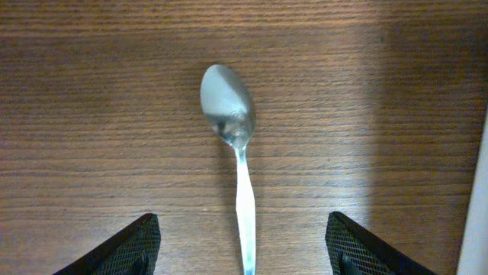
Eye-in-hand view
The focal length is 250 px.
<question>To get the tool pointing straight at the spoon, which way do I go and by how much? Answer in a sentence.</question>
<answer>Along its own axes, the gripper should go toward the spoon by 0.8 centimetres to the left and 3.2 centimetres up.</answer>
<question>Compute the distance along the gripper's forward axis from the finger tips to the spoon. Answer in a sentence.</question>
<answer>The along-axis distance from the fingertips to the spoon works out to 4.8 centimetres.</answer>
